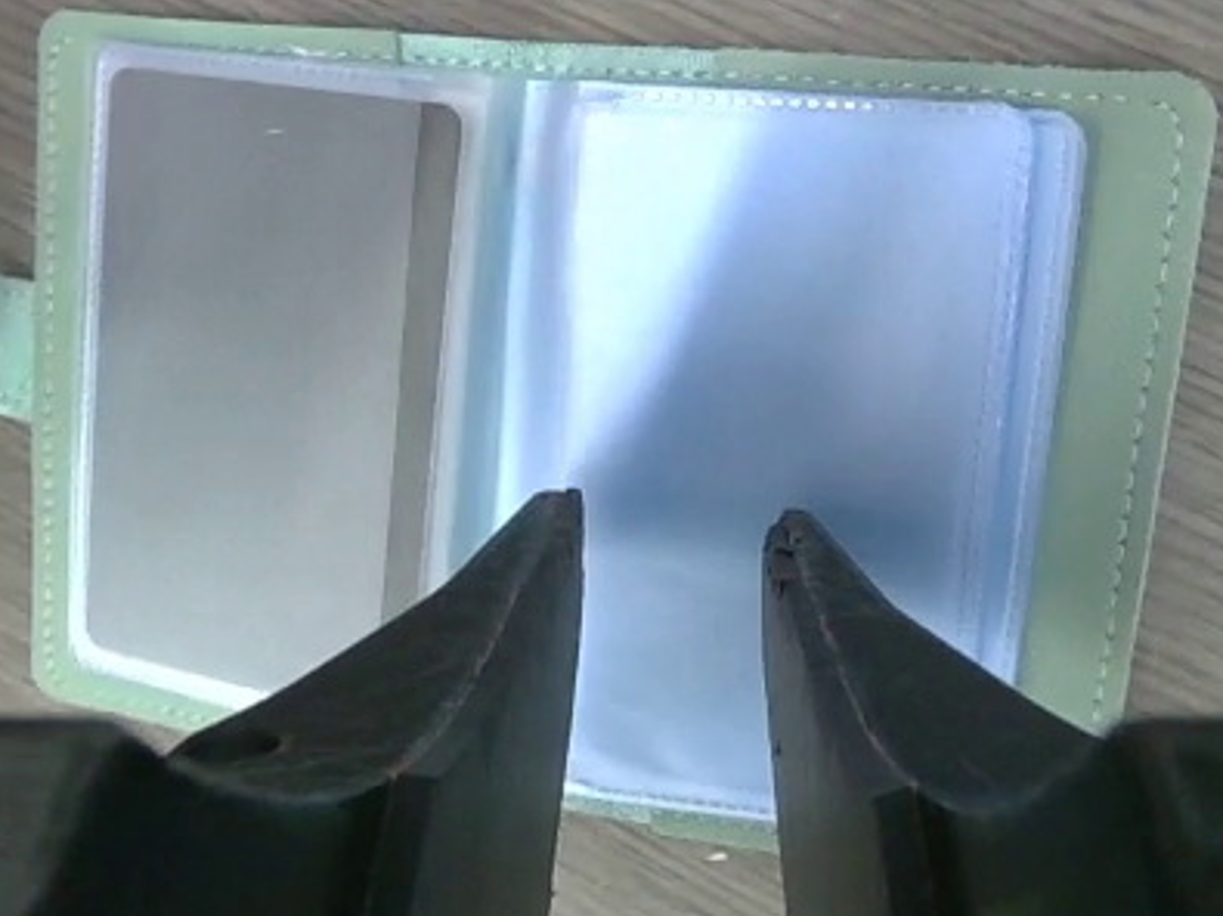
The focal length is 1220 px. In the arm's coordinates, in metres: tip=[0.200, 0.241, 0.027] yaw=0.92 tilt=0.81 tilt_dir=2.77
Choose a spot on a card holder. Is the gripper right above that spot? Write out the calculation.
Card holder: at (379, 283)
Where the gripper would land: (690, 517)
Error right in the image ~ -0.044 m
Error up in the image ~ 0.030 m
Image right, in the arm's axes = (cos(yaw), sin(yaw)) = (cos(0.92), sin(0.92)) = (0.606, 0.796)
Image up, in the arm's axes = (-sin(yaw), cos(yaw)) = (-0.796, 0.606)
Move = error right * image right + error up * image up = -0.044 * (0.606, 0.796) + 0.030 * (-0.796, 0.606) = (-0.051, -0.017) m
Target = tip + move = (0.200, 0.241) + (-0.051, -0.017) = (0.149, 0.224) m
Length of the move = sqrt((-0.051)**2 + (-0.017)**2) = 0.054 m
Lined up (within 0.02 m)? 0.054 >= 0.02, so no
